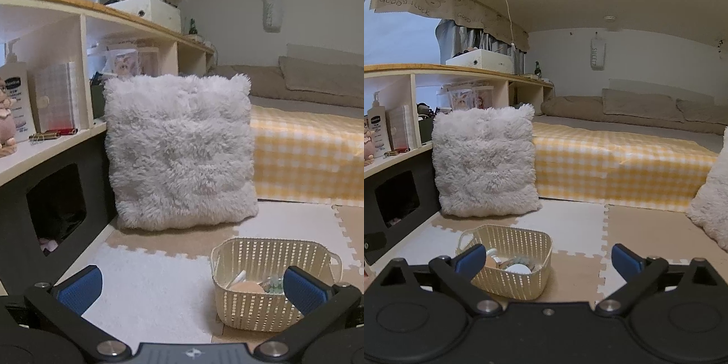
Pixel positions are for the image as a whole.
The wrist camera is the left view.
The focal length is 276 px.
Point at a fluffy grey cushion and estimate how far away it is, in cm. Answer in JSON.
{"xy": [180, 153], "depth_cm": 59.1}
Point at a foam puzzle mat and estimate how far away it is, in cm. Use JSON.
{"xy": [149, 289], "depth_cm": 48.6}
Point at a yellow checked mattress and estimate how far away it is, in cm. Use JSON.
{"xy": [341, 160], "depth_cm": 66.4}
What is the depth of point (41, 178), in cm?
44.4
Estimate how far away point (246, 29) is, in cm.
175.2
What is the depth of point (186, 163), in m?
0.601
